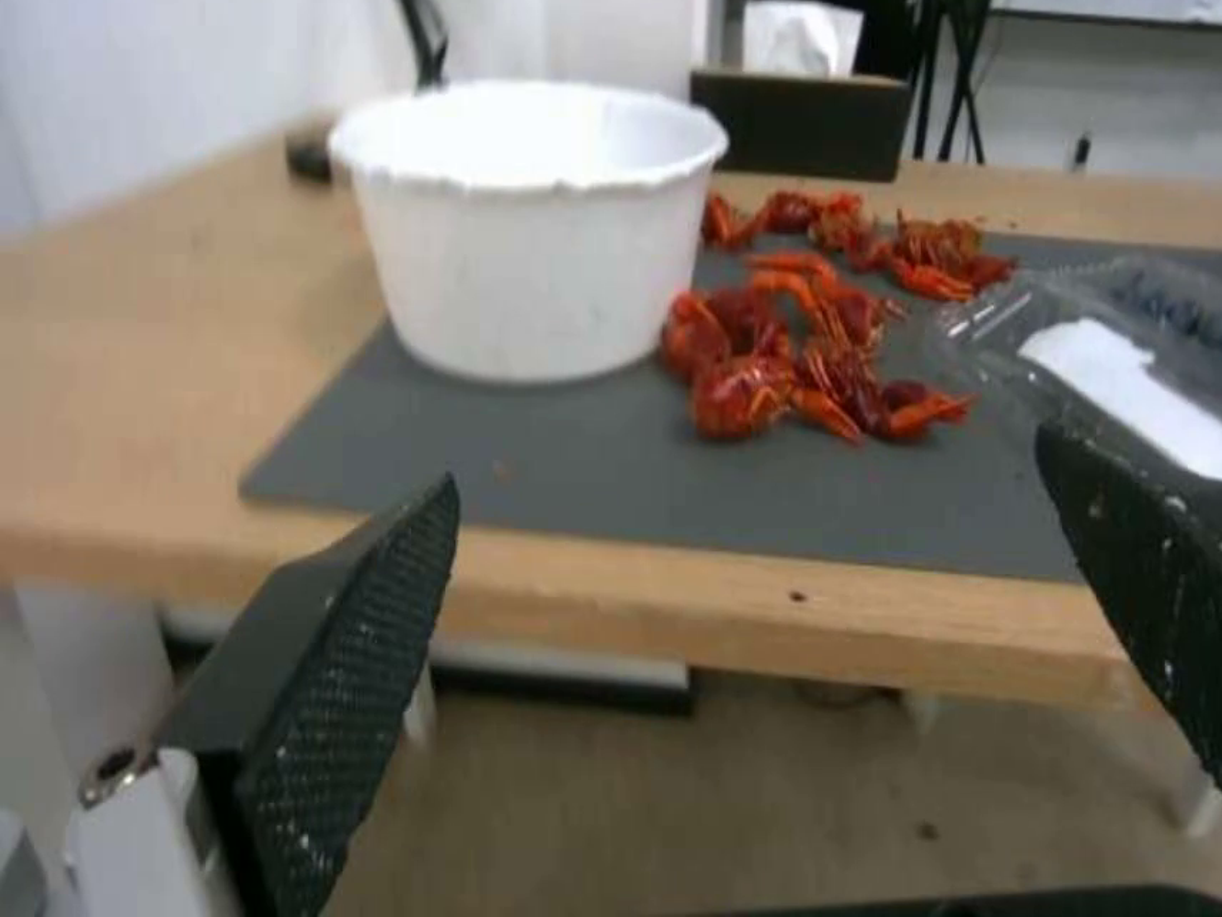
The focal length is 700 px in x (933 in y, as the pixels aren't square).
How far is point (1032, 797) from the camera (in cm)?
112.5
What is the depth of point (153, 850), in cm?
5.6
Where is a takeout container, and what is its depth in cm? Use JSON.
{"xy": [530, 207], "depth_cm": 33.7}
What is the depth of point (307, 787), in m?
0.07
